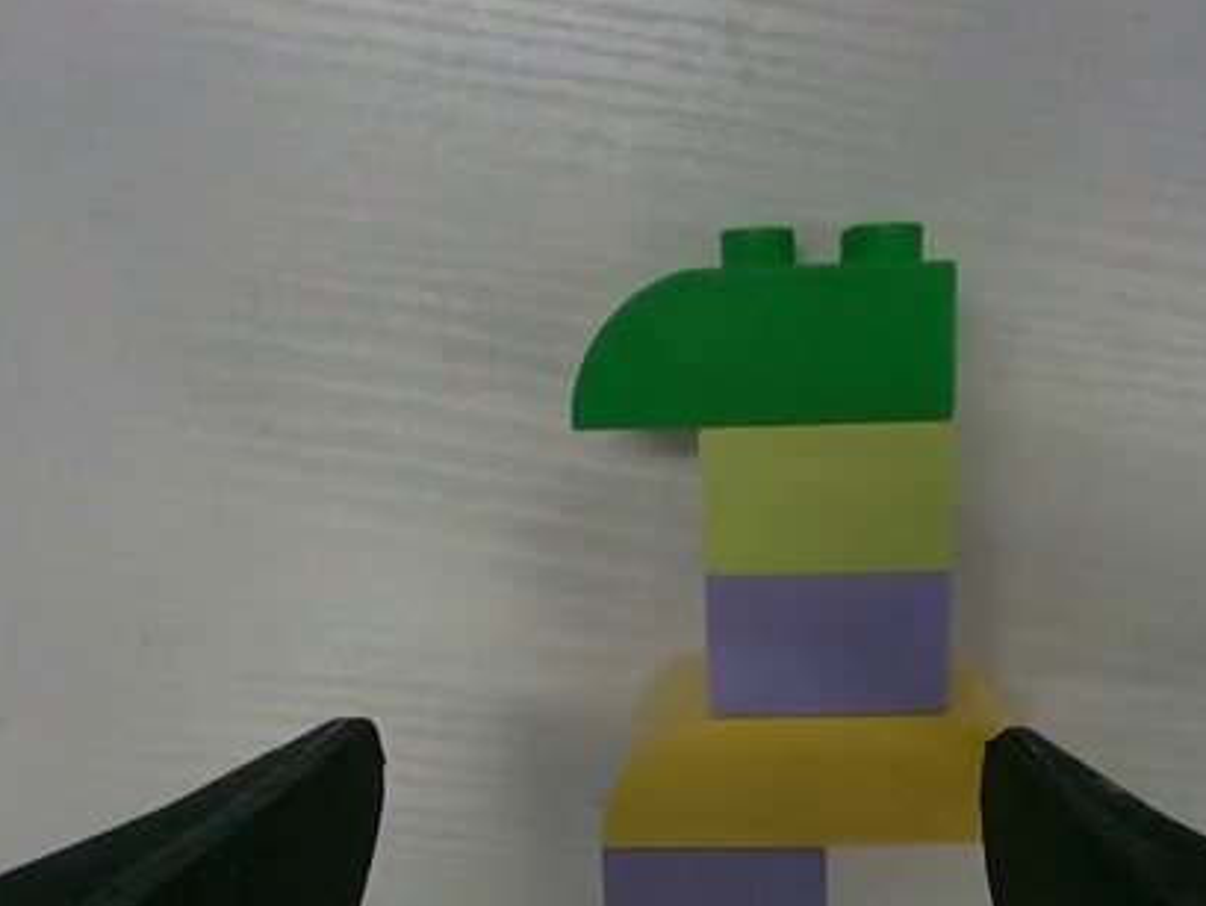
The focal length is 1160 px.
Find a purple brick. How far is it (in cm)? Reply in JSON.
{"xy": [800, 644], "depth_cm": 14.9}
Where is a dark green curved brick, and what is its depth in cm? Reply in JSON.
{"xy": [762, 340], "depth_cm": 13.8}
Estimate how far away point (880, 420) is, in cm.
14.0
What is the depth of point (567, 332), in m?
0.170
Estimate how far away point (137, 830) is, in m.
0.104
